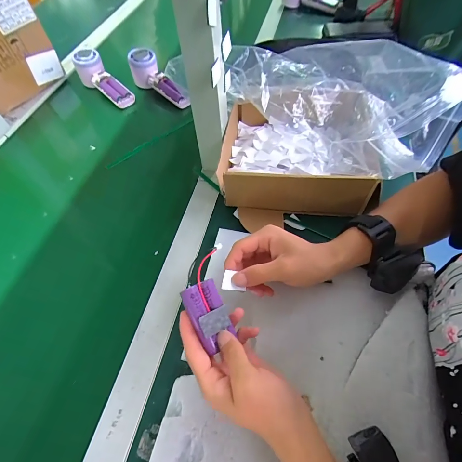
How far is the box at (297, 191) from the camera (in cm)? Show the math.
Endpoints: (225, 128), (363, 210)
Actual size: about 24.6 cm
Apparent size = sqrt((363 - 225)^2 + (210 - 128)^2) = 161 px
Focal length: about 280 px
Distance = focal length * actual size / apparent size = 280 * 24.6 / 161 = 42.8 cm
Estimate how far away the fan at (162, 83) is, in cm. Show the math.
Endpoints: (135, 48), (181, 109)
Actual size: about 15.4 cm
Apparent size = sqrt((181 - 135)^2 + (109 - 48)^2) = 76 px
Distance = focal length * actual size / apparent size = 280 * 15.4 / 76 = 56.7 cm
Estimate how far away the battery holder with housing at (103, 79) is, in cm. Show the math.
Endpoints: (76, 51), (125, 108)
Actual size: about 16.0 cm
Apparent size = sqrt((125 - 76)^2 + (108 - 51)^2) = 75 px
Distance = focal length * actual size / apparent size = 280 * 16.0 / 75 = 59.7 cm
